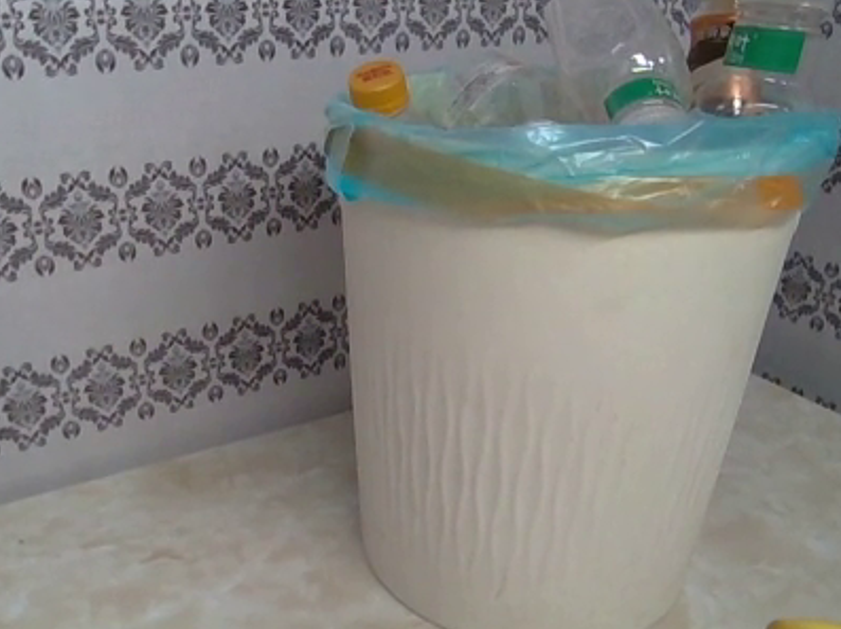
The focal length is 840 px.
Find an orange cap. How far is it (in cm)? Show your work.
Position in the image: (376, 81)
Edge pixels: (350, 87), (407, 87)
Apparent span = 407 - 350 = 57 px
Real span ≈ 3.0 cm
Depth = focal length × real span / apparent span = 840 × 3.0 / 57 = 44.2 cm
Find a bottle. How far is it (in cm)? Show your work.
Position in the image: (615, 43)
Edge pixels: (570, 78), (668, 24)
Apparent span = √((668 - 570)² + (78 - 24)²) = 112 px
Real span ≈ 5.0 cm
Depth = focal length × real span / apparent span = 840 × 5.0 / 112 = 37.5 cm
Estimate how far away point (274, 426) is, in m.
0.74
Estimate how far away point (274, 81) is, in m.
0.62
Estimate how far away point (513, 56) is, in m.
0.72
